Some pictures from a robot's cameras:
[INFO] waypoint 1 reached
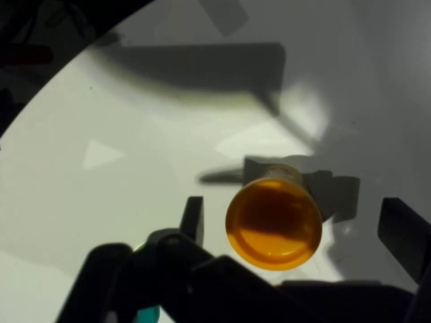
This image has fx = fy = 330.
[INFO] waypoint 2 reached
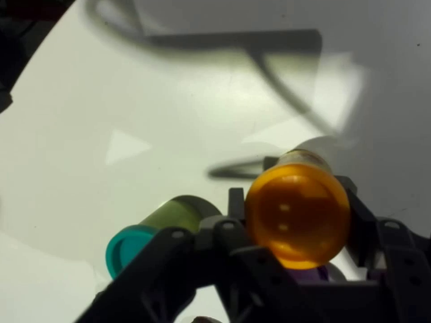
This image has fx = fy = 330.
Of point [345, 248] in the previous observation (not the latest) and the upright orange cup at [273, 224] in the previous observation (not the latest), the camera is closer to the upright orange cup at [273, 224] in the previous observation (not the latest).
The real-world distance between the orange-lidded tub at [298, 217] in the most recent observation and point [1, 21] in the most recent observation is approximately 23.1 cm.
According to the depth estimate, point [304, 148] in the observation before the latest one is 21.0 cm from the camera.
